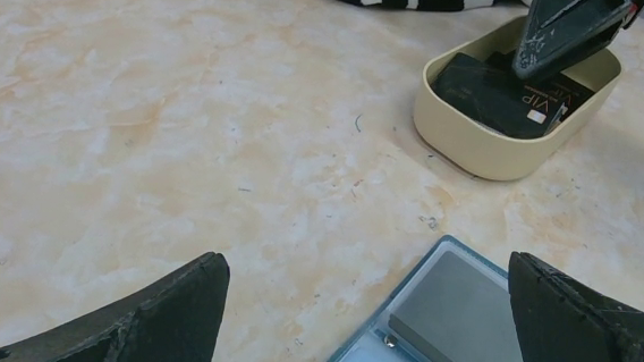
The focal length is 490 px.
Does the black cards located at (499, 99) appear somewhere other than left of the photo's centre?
yes
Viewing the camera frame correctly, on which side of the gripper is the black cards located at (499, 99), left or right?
right
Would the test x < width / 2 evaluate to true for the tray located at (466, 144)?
no
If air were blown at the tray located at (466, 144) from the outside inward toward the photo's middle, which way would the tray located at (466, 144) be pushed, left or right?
left
